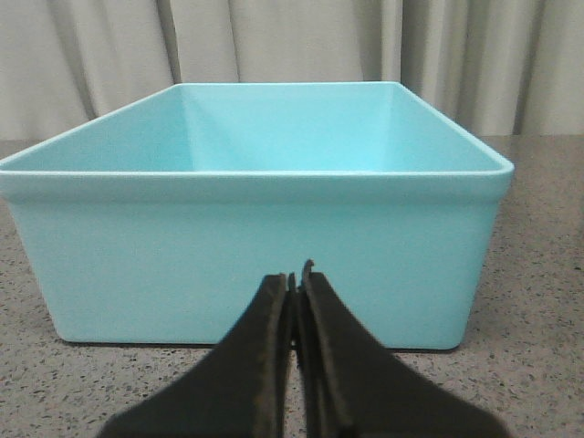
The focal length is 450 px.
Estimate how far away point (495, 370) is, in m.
0.22
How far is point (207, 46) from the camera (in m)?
0.63
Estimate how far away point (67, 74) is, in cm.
65.9
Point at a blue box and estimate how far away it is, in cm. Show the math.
Position in the image: (155, 212)
Edges: (9, 207), (494, 217)
Apparent size = sqrt((494 - 9)^2 + (217 - 207)^2) = 485 px
True size: about 22.1 cm
Distance from the camera = focal length * true size / apparent size = 450 * 22.1 / 485 = 20.5 cm
